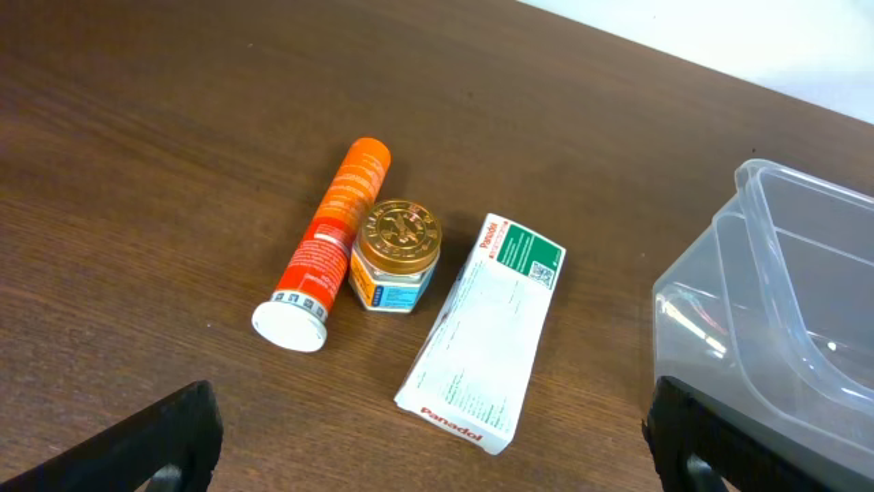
1. Does the ray from the fingers go within 4 cm of the orange bottle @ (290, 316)?
nope
2. Does the end effector have to travel left to line up with the gold-capped jar?
yep
3. My fingers vs the carton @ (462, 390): how far apart, left to right? Reply in plain English.
The left/right displacement of the carton relative to the tool tip is 1.1 cm to the right.
4. What advance is still needed to bring the fingertips level with the orange bottle? Reply in plain English.
In the gripper's forward direction, the gap from the tips to the orange bottle measures 9.2 cm.
5. How far is the carton from me, looking through this camera? Reply in plain English.
The depth of the carton is 19.5 cm.
